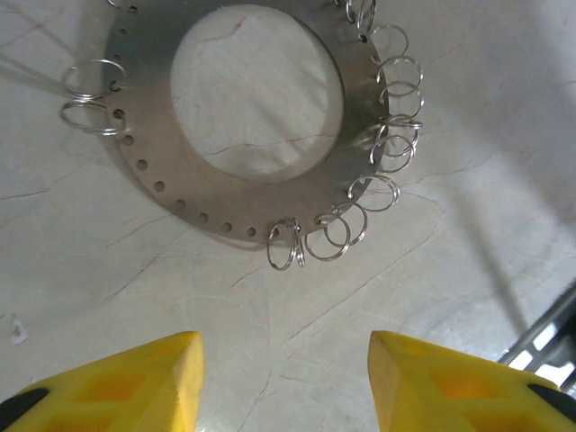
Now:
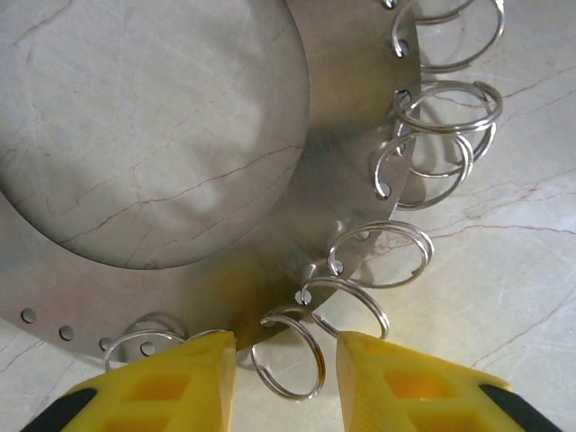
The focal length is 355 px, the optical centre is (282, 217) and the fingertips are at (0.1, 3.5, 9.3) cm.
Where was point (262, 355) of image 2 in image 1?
[312, 240]
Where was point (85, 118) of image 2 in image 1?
[223, 91]
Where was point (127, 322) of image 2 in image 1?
[241, 214]
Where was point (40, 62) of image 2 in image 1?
[206, 57]
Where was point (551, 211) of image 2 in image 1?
[427, 190]
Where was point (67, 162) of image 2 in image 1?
[208, 112]
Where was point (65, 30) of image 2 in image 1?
[224, 46]
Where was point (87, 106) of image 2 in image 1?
[226, 86]
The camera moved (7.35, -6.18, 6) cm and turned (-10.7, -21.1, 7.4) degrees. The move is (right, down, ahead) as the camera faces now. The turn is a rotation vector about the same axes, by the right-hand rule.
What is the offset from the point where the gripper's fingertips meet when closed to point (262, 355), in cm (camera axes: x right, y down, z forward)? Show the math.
Match in image 1: (312, 240)
Lens distortion: small
Without the rotation = (312, 240) rotated by (10.7, 21.1, -7.4) degrees = (454, 158)
Parallax in y = 158 - 355 = -197 px
Pixels from centre = 158 - 217 = -59 px
Depth = (focal length · move down - pixels from centre · move ahead) / parallax = (355 · (-6.18) - (-59) · 6) / (-197) = (-2193.9 - (-354)) / (-197) = -1839.9 / (-197) = 9.3 cm
Right of the camera = (x - centre x) · depth / focal length = (262 - 282) · 9.3 / 355 = -0.5 cm
Down from the camera = (y - centre y) · depth / focal length = (355 - 217) · 9.3 / 355 = 3.6 cm
From the fingertips = (right, down, depth) - fingertips = (-0.5, 3.6, 9.3) - (0.1, 3.5, 9.3) = (-0.6, 0.1, 0.0) cm
Between the fingers? yes
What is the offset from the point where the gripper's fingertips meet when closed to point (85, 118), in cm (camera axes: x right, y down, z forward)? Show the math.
Match in image 1: (223, 91)
Lens distortion: small
Without the rotation = (223, 91) rotated by (10.7, 21.1, -7.4) degrees = (334, 11)
Parallax in x = 334 - 85 = 249 px
Pixels from centre = 334 - 282 = 52 px
Depth = (focal length · move right - pixels from centre · move ahead) / parallax = (355 · 7.35 - 52 · 6) / 249 = (2609.25 - 312) / 249 = 2297.25 / 249 = 9.2 cm
Right of the camera = (x - centre x) · depth / focal length = (85 - 282) · 9.2 / 355 = -5.1 cm
Down from the camera = (y - centre y) · depth / focal length = (118 - 217) · 9.2 / 355 = -2.6 cm
From the fingertips = (right, down, depth) - fingertips = (-5.1, -2.6, 9.2) - (0.1, 3.5, 9.3) = (-5.2, -6.1, -0.1) cm
Between the fingers? no
